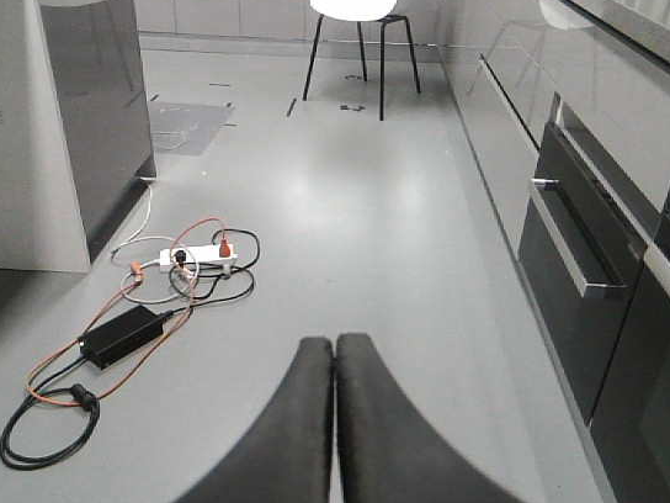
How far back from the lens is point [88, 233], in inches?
Approximately 68.8 in.
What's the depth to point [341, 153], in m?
Close to 2.558 m.
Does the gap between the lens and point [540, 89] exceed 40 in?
Yes.
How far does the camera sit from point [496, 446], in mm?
1280 mm or so.
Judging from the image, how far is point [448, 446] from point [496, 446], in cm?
The distance is about 129.7 cm.
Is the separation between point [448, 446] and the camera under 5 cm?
No.
